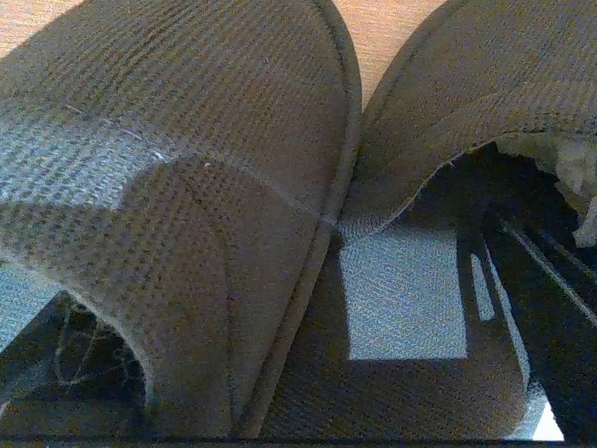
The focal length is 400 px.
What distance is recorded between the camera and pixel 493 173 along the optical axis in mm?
105

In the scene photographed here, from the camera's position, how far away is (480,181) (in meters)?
0.106

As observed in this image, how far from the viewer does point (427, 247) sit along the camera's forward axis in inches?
4.16

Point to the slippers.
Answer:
(224, 186)

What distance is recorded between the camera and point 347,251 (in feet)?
0.344

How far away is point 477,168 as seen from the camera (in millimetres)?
105

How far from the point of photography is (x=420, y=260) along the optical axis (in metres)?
0.105

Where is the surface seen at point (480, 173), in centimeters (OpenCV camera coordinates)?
(4.8, -1.3, 10.6)

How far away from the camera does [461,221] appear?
106mm

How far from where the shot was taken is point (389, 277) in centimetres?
10.4
